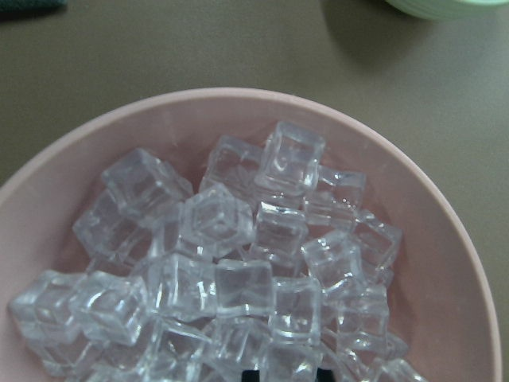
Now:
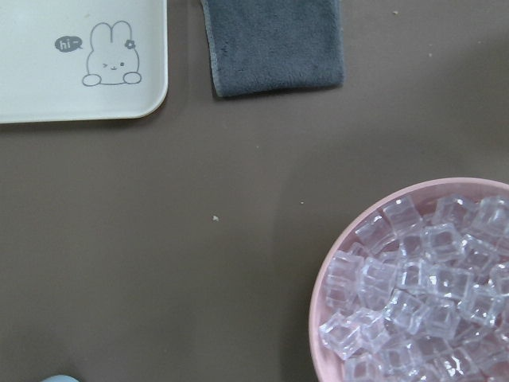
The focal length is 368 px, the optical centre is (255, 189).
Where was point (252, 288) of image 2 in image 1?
out of view
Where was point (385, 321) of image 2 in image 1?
out of view
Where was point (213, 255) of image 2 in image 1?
out of view
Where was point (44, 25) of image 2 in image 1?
out of view
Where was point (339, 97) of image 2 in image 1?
[64, 28]
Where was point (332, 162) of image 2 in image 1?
[66, 130]
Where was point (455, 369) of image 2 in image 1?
out of view
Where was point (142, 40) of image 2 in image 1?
out of view
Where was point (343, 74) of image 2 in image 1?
out of view
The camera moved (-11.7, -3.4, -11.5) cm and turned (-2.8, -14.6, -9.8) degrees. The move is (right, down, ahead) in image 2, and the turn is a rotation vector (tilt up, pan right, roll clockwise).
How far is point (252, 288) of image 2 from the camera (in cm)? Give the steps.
In image 1: out of view, so can't triangulate
Depth ≈ 35.1 cm
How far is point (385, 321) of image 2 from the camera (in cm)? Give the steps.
In image 1: out of view, so can't triangulate
Depth ≈ 28.3 cm
